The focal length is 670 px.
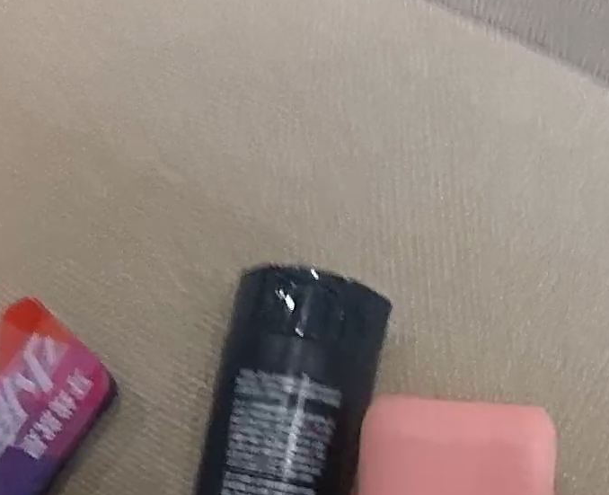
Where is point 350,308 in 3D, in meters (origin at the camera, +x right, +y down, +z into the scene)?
(0.011, 0.014, 0.153)

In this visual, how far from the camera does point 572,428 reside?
0.537 feet

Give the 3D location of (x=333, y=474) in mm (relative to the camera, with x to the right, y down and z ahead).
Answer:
(5, 49, 140)

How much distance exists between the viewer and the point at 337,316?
0.152 metres

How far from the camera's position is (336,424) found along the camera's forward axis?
5.67 inches

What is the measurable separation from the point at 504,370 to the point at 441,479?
2.63 inches

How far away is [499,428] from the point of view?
4.55 inches

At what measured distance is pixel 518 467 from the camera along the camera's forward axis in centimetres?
11.1

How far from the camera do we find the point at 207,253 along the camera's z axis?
194mm

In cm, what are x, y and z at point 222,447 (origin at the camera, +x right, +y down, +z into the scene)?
(-1.9, 4.3, 14.3)

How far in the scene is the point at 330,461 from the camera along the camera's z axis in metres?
0.140

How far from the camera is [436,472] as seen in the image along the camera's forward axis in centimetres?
11.4

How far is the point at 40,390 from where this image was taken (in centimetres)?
15.7
